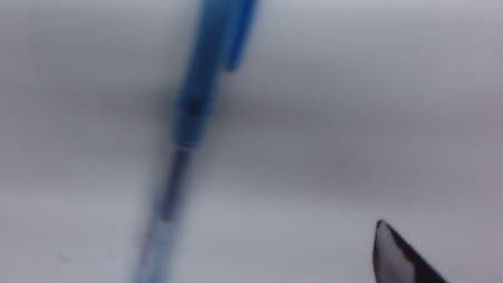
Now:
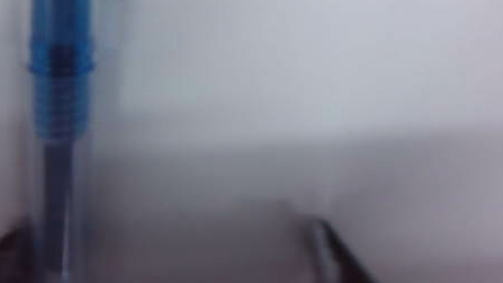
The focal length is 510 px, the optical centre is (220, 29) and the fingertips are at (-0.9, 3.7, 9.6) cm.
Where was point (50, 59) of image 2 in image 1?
[187, 104]
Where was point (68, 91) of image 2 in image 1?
[194, 123]
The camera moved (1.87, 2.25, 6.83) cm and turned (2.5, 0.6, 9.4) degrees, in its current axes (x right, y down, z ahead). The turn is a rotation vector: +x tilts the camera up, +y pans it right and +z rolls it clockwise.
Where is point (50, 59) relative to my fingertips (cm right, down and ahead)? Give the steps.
In image 1: (187, 104)
Lens distortion: small
Without the rotation = (187, 104) rotated by (-2.5, -0.6, -9.4) degrees = (196, 132)
Parallax in x = 196 − 50 = 146 px
Pixels from centre = 196 − 220 = -24 px
Depth = (focal length × move right − pixels from centre × move ahead) ÷ parallax = (510 × 1.87 − (-24) × 6.83) ÷ 146 = (953.7 − (-163.92)) ÷ 146 = 1117.62 ÷ 146 = 7.7 cm
Right of the camera = (x − centre x) × depth ÷ focal length = (50 − 220) × 7.7 ÷ 510 = -2.6 cm
Down from the camera = (y − centre y) × depth ÷ focal length = (59 − 29) × 7.7 ÷ 510 = 0.5 cm
Offset = (right, down, depth) − fingertips = (-2.6, 0.5, 7.7) − (-0.9, 3.7, 9.6) = (-1.7, -3.2, -1.9) cm
Between the fingers? no
